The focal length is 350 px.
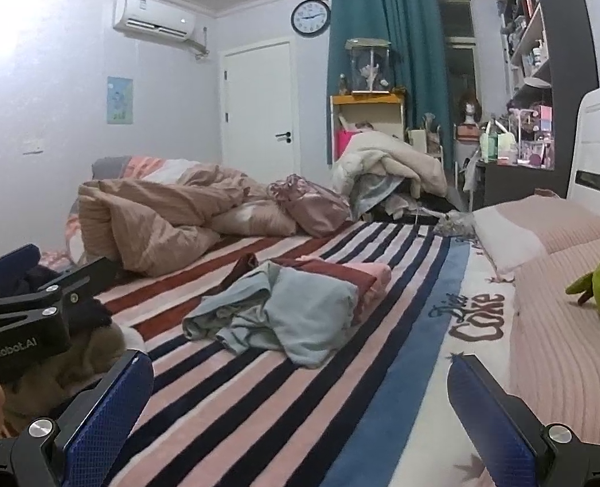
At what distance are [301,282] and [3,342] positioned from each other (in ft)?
1.75

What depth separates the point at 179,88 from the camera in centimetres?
317.7

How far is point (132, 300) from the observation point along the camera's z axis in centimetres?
75.5

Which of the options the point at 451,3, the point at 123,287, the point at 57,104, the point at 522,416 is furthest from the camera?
the point at 451,3

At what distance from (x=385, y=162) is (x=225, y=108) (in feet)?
8.08

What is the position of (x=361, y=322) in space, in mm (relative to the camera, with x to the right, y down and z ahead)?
(118, 150, 662)

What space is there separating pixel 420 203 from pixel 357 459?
189.8cm

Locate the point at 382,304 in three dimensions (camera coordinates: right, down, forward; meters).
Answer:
(0.177, 0.129, 0.736)

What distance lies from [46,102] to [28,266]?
2.60 m

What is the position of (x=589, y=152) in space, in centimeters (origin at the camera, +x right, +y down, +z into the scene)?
(110.1, -35.7, 97.9)

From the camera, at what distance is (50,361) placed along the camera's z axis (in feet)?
1.32

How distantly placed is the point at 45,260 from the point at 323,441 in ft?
3.91

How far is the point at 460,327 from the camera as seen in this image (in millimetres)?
600

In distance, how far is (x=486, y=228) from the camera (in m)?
1.09

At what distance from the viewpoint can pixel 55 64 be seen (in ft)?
6.32

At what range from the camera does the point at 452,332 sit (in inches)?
23.14

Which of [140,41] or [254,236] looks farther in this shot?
[140,41]

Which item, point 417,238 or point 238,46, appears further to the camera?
point 238,46

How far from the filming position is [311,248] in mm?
1177

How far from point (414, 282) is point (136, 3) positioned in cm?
311.8

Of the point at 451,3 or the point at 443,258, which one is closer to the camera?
the point at 443,258

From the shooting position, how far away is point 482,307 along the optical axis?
2.203ft

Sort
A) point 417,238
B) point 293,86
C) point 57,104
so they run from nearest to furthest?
point 417,238
point 57,104
point 293,86
